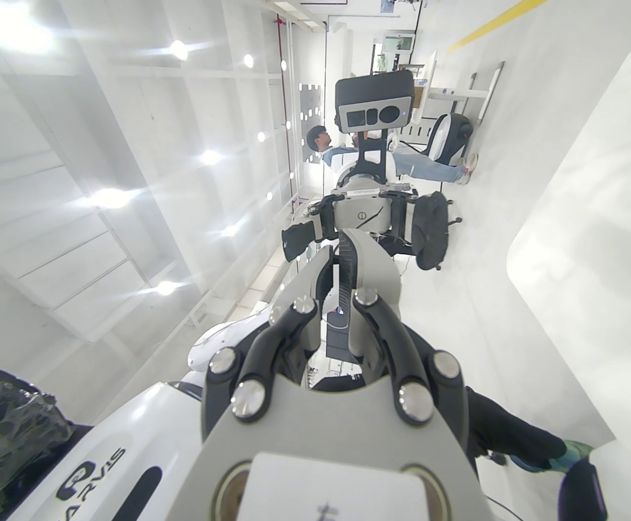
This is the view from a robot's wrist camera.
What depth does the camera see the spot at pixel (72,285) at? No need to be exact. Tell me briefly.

Estimated at 9 ft.

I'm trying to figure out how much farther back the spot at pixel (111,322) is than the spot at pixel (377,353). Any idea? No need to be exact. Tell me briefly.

Just about 10 ft.

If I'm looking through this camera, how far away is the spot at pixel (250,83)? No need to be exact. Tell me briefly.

Somewhere near 16 ft.

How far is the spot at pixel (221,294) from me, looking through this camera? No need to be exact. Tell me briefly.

Around 17 ft.

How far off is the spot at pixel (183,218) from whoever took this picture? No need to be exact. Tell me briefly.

Depth: 13 ft.

